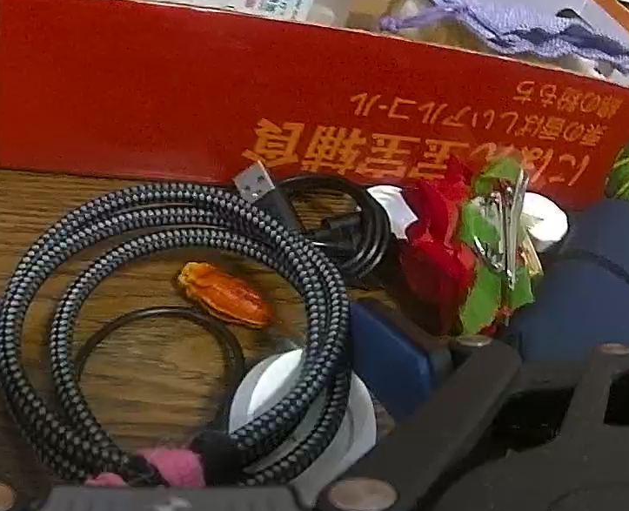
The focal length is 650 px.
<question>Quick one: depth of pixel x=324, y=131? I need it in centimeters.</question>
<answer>21.8</answer>
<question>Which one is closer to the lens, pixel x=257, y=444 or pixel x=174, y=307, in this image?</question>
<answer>pixel x=257, y=444</answer>
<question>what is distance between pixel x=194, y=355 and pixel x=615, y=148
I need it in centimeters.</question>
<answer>20.0</answer>
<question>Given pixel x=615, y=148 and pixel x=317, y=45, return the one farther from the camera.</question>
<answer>pixel x=615, y=148</answer>
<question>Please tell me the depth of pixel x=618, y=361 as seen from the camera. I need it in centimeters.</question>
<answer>9.7</answer>
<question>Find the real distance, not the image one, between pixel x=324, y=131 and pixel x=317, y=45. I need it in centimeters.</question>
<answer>3.5</answer>
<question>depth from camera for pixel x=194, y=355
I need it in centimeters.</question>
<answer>17.9</answer>
